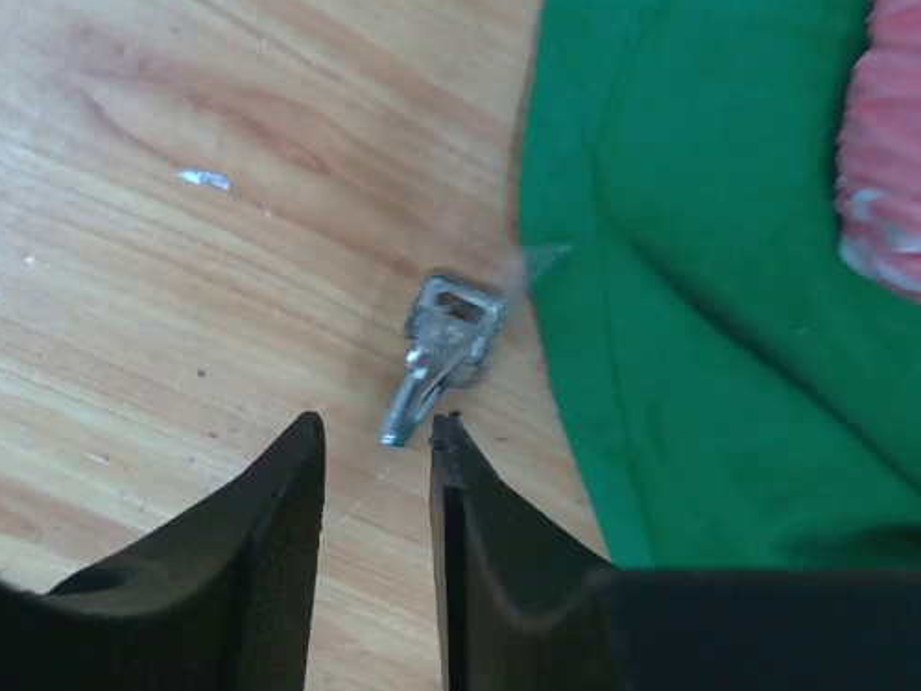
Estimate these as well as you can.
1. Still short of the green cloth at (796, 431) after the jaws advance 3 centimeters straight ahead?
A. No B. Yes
A.
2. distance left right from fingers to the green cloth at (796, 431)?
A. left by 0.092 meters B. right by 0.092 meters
B.
